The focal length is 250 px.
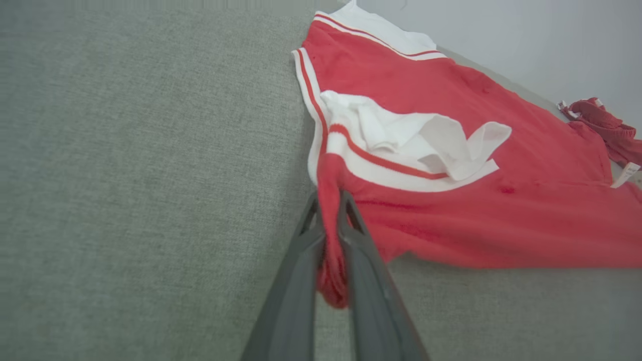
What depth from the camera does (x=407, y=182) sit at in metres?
0.14

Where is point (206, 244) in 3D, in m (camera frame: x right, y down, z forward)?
(-0.054, 0.026, 0.112)

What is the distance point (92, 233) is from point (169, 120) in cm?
6.8

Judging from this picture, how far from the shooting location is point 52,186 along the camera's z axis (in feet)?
0.33

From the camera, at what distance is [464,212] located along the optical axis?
0.523 ft

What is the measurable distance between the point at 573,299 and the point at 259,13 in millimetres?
358

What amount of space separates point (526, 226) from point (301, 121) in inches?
7.26

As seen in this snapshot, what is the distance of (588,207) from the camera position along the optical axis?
215 millimetres

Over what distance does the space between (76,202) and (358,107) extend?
14.1 cm

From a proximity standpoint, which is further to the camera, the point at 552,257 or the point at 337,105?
the point at 552,257

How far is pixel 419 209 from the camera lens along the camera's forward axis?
0.476 ft

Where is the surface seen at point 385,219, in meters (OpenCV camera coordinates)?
(0.036, 0.017, 0.135)

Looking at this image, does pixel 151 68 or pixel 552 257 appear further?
pixel 552 257

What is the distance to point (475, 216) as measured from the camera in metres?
0.16

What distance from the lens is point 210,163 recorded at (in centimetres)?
12.9

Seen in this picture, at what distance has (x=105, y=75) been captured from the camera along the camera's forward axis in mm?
131

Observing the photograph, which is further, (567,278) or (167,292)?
(567,278)

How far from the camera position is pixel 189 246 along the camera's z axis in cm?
11.0

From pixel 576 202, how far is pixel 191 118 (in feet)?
1.07

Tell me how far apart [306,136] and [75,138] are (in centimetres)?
11.8

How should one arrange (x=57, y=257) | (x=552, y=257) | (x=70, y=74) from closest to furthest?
1. (x=57, y=257)
2. (x=70, y=74)
3. (x=552, y=257)

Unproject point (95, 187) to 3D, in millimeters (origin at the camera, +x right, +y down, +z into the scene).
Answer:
(-103, -1, 106)

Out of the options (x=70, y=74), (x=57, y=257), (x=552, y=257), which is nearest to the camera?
(x=57, y=257)
